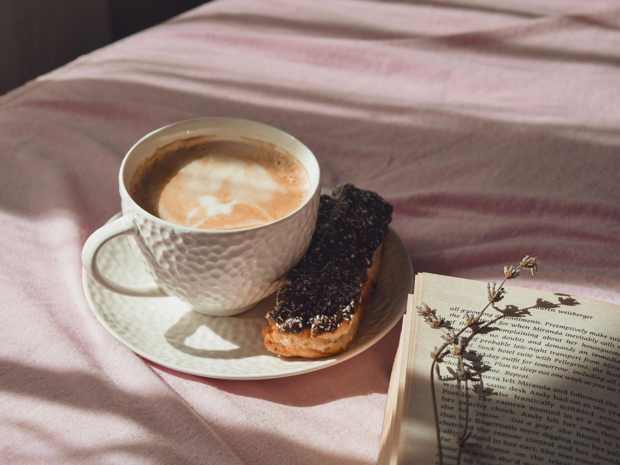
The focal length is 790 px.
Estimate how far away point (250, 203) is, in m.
0.40
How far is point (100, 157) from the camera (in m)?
0.51
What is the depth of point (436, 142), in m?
0.54
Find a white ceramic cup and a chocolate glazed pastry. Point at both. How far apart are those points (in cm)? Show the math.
White ceramic cup: at (206, 250), depth ≈ 35.7 cm
Chocolate glazed pastry: at (330, 277), depth ≈ 38.7 cm
Difference across the image ≈ 5.8 cm
Depth difference = 38.7 − 35.7 = 3.0 cm
Straight-line distance = √(difference across the image² + depth difference²) = √(5.8² + 3.0²) = 6.5 cm
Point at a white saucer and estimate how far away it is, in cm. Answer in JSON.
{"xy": [228, 334], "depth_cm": 39.4}
